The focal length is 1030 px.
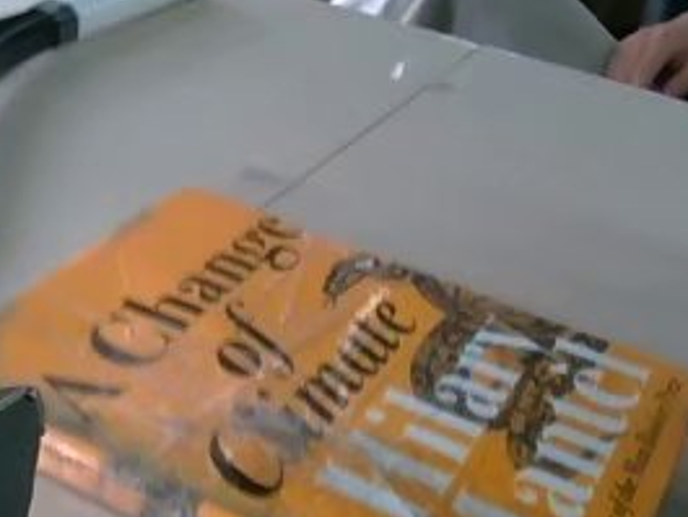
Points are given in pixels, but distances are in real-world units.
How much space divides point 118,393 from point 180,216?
10.8cm

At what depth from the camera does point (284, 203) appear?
0.457 m

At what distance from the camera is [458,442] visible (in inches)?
11.31

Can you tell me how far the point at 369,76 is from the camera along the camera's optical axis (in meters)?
0.613

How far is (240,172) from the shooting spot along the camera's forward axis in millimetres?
477

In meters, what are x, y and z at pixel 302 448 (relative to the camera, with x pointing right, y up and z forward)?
(-0.011, -0.052, 0.278)

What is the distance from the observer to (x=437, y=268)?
1.377 feet

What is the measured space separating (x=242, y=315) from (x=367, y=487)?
0.281 feet

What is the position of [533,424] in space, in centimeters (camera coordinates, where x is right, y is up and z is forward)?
(5.5, -4.9, 29.8)

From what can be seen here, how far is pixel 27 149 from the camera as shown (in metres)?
0.461

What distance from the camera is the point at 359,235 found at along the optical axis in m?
0.438

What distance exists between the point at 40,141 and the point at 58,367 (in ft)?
0.665

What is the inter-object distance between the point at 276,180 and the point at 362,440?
21.3 cm

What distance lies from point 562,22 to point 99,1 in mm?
443

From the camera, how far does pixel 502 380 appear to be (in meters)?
0.315

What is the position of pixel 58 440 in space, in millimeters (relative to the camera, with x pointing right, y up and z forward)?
(-77, -49, 272)

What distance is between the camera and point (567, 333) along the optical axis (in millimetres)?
339
